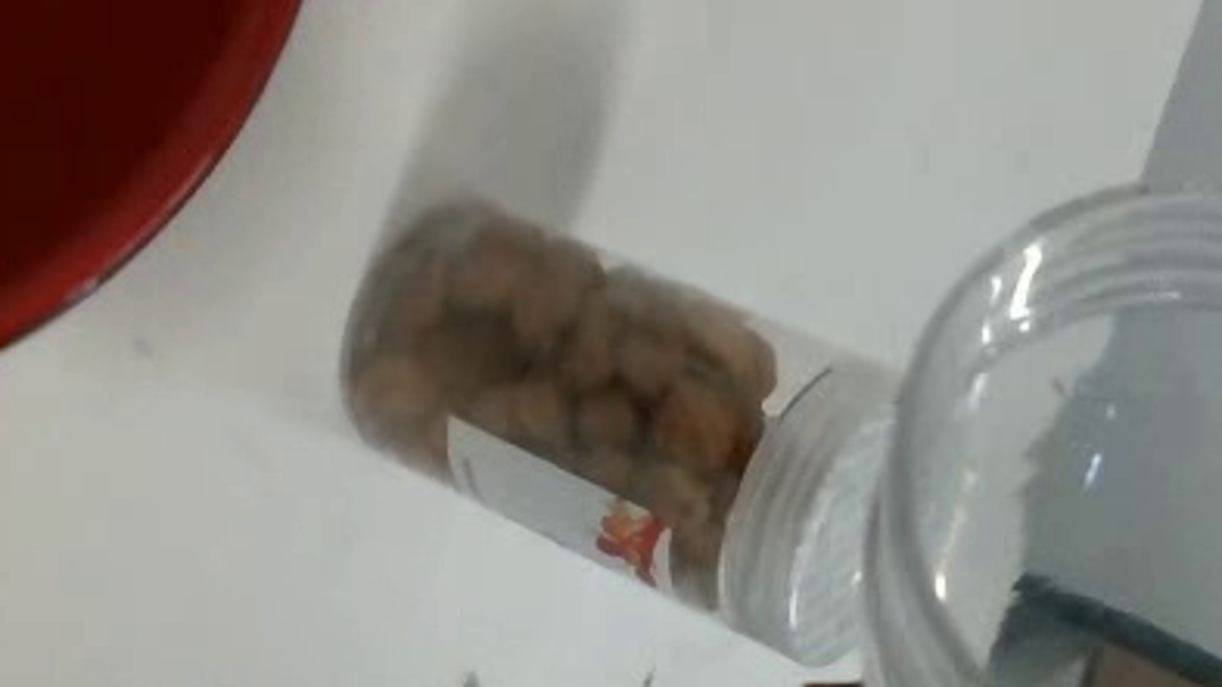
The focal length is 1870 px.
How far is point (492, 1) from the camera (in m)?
0.40
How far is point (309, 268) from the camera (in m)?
0.39
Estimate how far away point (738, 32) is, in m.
0.49
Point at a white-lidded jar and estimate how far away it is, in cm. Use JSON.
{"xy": [673, 436], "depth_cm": 37.8}
